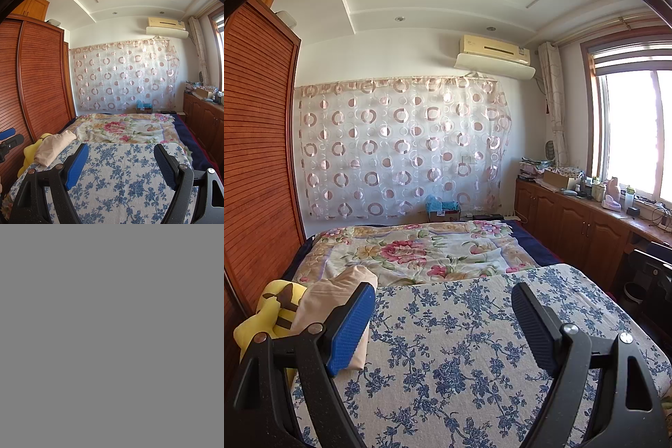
how far away is the point at x=65, y=109 from the camera in this shot
Use meters.
~1.36 metres.
Of the point at x=44, y=101 and the point at x=123, y=127, which sits deeper in the scene?
The point at x=123, y=127.
Along the viewing direction, how far away is the point at x=212, y=136 in meters?
~0.96 metres.
depth of the point at x=78, y=53
Use meters.
~2.04 metres.
Determine whether the point at x=162, y=136 is located at a distance greater than 2 metres from the camera.
No.
depth of the point at x=74, y=102
Use meters.
~2.43 metres.
what's the real distance the point at x=162, y=136 to the point at x=74, y=102
Use meters.
~2.07 metres.
What's the as-the-crow-flies distance from the point at x=65, y=109 to the point at x=78, y=53 in meters?
~1.43 metres.
